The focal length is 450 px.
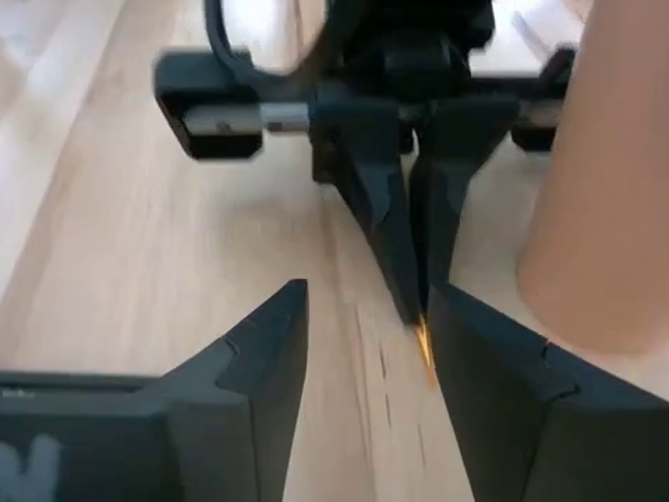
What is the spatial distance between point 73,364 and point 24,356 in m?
0.021

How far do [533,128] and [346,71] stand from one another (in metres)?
0.086

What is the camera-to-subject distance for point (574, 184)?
12.1 centimetres

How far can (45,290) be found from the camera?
0.609 feet

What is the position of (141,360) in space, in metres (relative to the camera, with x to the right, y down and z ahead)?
(-0.070, 0.040, 0.163)

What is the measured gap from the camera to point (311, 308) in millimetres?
172

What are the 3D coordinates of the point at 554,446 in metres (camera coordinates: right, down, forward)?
(0.028, 0.025, 0.057)

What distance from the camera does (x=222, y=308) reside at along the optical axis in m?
0.175

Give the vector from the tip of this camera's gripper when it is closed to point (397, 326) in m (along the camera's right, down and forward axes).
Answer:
(0.013, 0.009, 0.056)

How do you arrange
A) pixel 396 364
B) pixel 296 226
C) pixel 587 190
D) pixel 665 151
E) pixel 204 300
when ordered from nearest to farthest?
pixel 665 151 < pixel 587 190 < pixel 396 364 < pixel 204 300 < pixel 296 226

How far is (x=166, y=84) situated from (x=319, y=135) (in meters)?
0.061

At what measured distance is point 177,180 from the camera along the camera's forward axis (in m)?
0.222

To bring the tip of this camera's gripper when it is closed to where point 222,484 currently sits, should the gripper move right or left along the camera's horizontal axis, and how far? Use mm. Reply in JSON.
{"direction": "left", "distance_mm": 23}

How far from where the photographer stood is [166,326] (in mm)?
171

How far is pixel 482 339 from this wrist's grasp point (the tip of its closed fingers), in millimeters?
36

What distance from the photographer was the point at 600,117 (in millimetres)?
106

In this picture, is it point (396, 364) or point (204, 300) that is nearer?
point (396, 364)

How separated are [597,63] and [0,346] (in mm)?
214

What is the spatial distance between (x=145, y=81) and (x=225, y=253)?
0.516 feet

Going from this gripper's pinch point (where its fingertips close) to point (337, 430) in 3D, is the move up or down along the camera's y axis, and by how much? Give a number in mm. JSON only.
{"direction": "down", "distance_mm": 38}

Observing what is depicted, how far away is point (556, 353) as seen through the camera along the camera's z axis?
70mm

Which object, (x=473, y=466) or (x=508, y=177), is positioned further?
(x=508, y=177)

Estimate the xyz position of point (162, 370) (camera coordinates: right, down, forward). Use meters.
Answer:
(-0.061, 0.042, 0.160)

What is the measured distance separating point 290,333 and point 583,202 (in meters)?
0.089

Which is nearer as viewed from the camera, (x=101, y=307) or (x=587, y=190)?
(x=587, y=190)

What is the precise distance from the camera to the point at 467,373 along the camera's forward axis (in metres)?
0.083

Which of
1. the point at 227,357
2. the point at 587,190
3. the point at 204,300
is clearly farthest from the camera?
the point at 204,300
